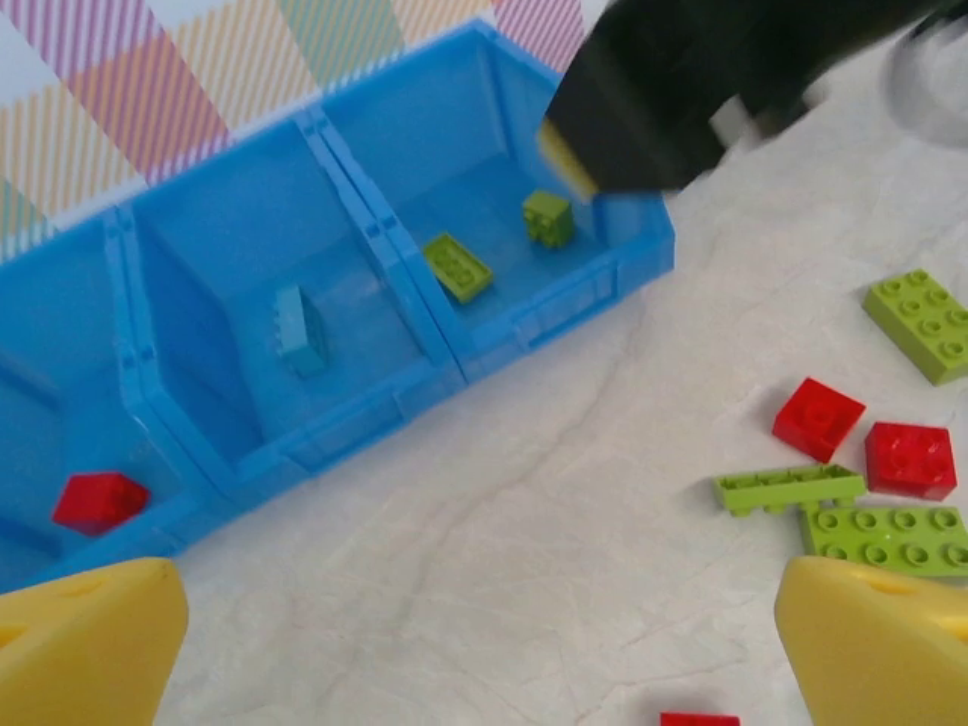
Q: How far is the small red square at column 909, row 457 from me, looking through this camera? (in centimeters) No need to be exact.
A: 29 cm
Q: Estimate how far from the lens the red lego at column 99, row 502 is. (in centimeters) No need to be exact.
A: 37 cm
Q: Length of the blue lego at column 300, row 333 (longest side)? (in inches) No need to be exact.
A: 3 in
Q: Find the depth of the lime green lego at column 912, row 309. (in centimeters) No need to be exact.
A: 33 cm
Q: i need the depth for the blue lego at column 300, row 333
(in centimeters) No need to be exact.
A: 41 cm
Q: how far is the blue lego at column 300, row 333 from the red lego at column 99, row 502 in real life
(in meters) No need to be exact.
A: 0.16 m
